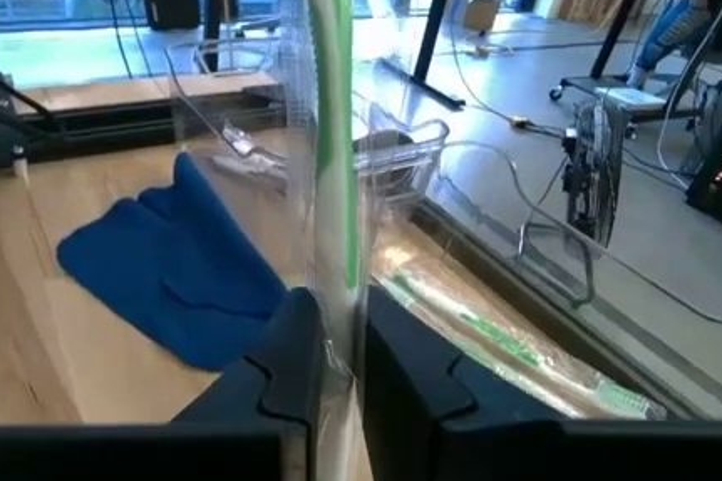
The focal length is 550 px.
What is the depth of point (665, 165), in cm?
285.9
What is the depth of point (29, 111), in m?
0.548
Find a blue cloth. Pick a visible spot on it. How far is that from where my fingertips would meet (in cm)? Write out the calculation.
Where the fingertips would meet: pixel (342, 304), depth ≈ 10.9 cm
Blue cloth: pixel (165, 260), depth ≈ 41.9 cm
Forward = object depth - fingertip depth = 41.9 - 10.9 = 31.0 cm
Right of the fingertips ≈ -10.6 cm
Down from the fingertips ≈ 1.9 cm
Total distance = √(forward² + right² + down²) = √(31.0² + (-10.6)² + 1.9²) = 32.8 cm
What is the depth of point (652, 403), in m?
0.341
